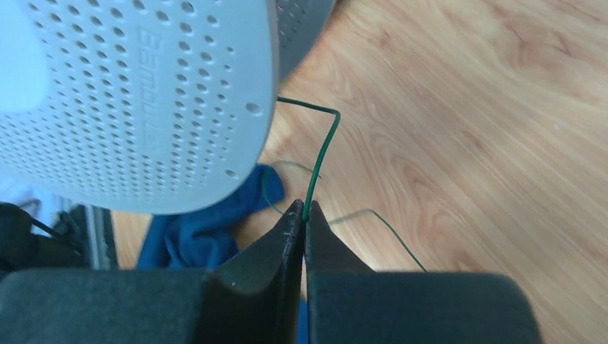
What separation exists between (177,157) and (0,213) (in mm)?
488

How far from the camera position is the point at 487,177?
1.065 ft

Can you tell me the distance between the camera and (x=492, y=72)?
0.364m

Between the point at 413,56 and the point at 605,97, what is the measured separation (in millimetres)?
192

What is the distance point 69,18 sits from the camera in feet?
0.236

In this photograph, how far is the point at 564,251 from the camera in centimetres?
27.5

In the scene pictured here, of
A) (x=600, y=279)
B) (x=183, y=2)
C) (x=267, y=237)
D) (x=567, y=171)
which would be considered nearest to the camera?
(x=183, y=2)

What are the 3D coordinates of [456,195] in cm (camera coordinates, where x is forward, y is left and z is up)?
(33.2, -14.0, -2.1)

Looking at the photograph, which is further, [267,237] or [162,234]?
[162,234]

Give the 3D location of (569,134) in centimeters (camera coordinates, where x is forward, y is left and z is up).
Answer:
(30.5, -23.0, 3.2)

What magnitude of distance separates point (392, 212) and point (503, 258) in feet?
0.337

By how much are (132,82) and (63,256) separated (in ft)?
1.803

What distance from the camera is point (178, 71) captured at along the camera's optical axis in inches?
3.02

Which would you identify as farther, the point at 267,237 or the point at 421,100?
the point at 421,100

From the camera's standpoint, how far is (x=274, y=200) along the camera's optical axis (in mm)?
423

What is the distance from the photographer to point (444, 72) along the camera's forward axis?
0.392 metres

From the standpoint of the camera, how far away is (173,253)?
0.381 metres

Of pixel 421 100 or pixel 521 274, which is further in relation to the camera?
pixel 421 100

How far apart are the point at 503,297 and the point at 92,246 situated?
0.632 meters

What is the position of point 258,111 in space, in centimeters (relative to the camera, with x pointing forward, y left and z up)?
(8.4, 1.0, 1.4)

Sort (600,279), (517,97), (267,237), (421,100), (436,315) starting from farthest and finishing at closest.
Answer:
(421,100) > (517,97) > (600,279) > (267,237) > (436,315)

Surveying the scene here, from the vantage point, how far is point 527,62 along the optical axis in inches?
13.77

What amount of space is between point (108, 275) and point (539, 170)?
35.0 cm
